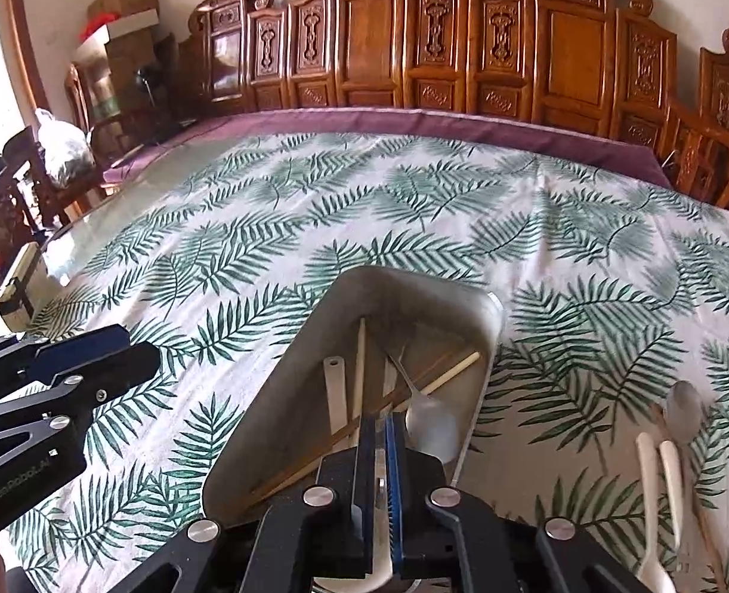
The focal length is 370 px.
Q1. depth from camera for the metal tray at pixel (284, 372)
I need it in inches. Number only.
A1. 8.9

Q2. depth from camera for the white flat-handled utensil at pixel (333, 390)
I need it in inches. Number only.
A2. 9.4

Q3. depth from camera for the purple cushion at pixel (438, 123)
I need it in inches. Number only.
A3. 39.6

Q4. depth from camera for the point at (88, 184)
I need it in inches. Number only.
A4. 52.3

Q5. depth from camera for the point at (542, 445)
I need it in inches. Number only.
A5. 8.3

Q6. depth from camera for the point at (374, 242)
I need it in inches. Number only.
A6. 15.4

